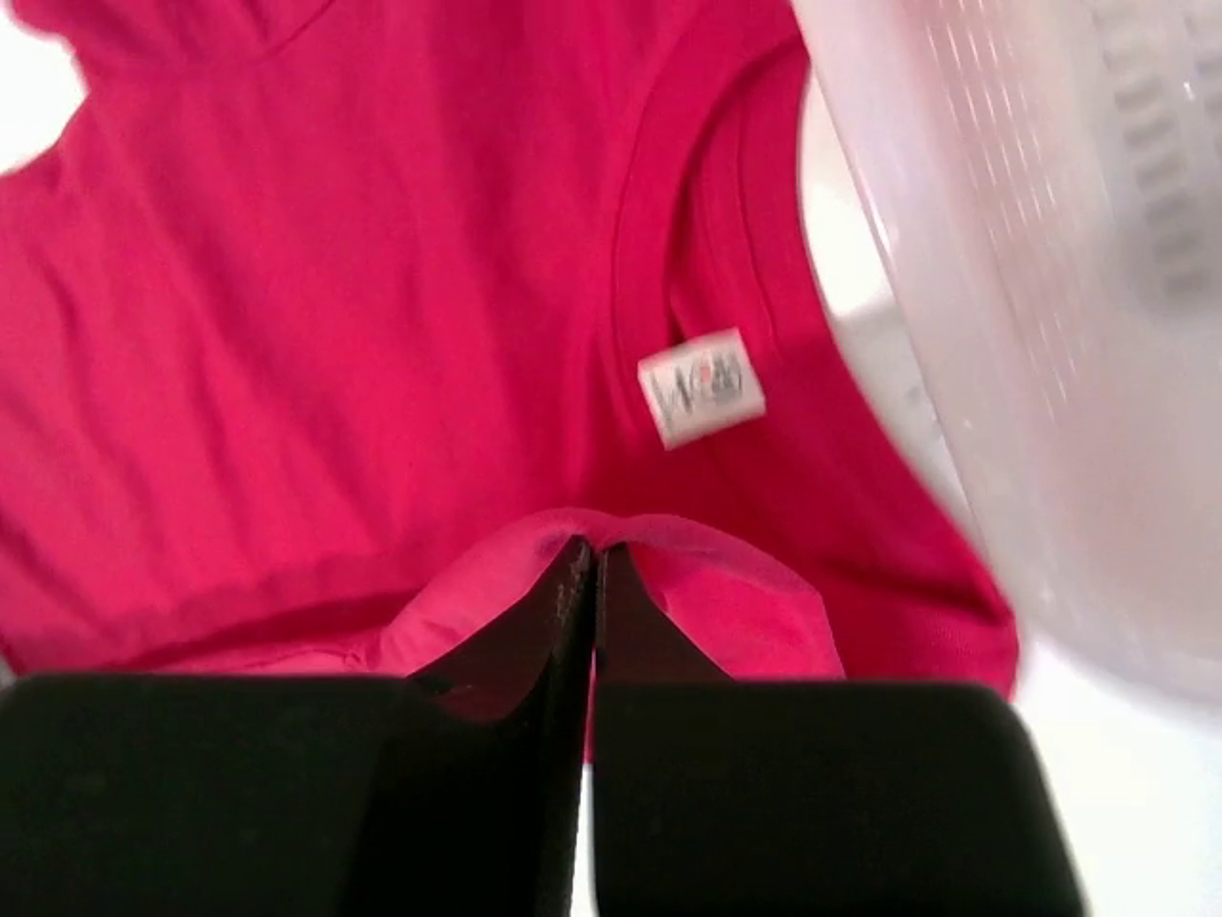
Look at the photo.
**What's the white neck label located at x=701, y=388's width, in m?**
0.036 metres.

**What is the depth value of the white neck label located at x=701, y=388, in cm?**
23.9 centimetres.

